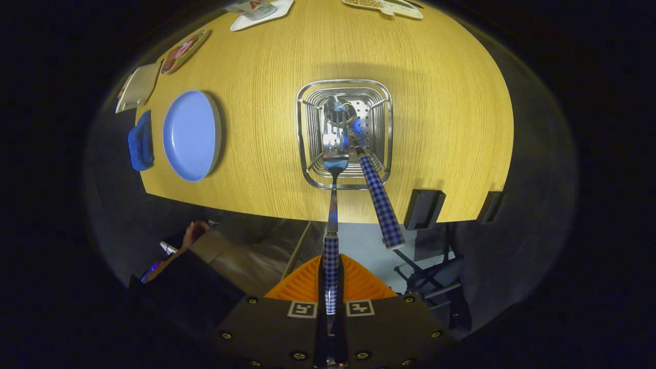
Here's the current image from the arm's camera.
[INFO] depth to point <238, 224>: 43.3 centimetres
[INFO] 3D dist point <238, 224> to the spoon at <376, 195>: 45.7 centimetres
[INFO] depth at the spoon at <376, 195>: 11.5 centimetres
